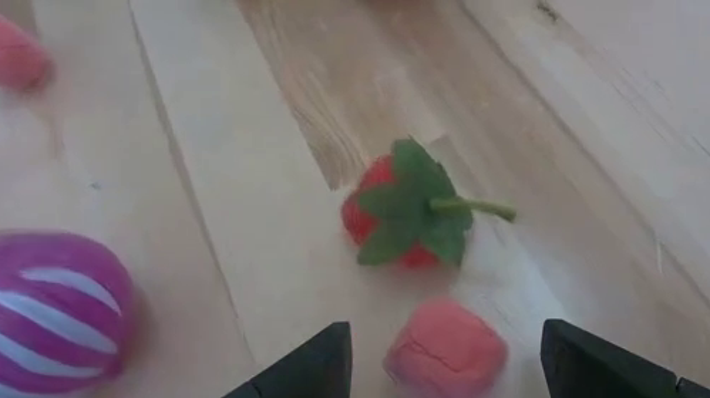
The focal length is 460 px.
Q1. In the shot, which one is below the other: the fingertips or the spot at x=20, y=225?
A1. The fingertips.

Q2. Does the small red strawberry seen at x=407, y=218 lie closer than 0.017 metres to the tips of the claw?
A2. No.

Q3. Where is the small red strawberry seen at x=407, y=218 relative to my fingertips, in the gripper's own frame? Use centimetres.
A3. 1.0 centimetres left, then 2.4 centimetres up, then 1.9 centimetres forward.

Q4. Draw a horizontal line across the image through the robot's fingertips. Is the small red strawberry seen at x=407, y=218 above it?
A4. Yes.

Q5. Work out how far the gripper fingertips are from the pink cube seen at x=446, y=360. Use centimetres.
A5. 0.6 centimetres.

